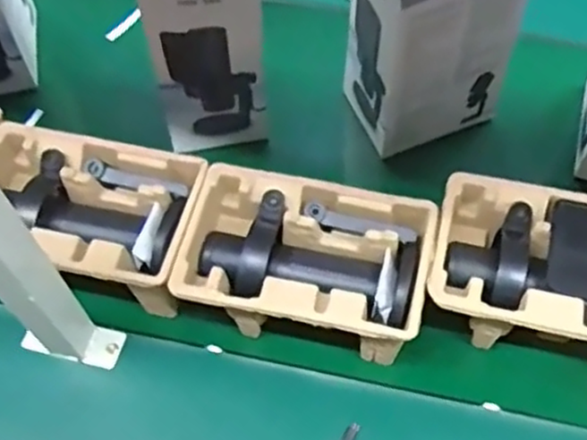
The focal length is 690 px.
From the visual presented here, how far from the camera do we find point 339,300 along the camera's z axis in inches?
24.08

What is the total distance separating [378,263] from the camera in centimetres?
65.1

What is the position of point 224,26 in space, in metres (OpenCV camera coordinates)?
(-0.067, -0.187, 0.691)

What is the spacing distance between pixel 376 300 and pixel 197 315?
20.1 centimetres

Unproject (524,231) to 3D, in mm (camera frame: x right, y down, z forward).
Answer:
(218, 12, 649)

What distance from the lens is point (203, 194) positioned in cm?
67.5

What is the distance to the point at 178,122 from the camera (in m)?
0.772

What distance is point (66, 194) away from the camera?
0.707m

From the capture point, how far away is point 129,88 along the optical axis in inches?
51.76

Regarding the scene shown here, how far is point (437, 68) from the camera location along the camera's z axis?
717 mm

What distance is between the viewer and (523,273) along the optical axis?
62.8 centimetres

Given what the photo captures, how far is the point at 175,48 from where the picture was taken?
0.705 meters

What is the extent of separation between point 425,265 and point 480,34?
252 mm

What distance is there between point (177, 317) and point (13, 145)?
0.781ft

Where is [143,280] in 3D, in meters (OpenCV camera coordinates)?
(-0.134, 0.055, 0.623)
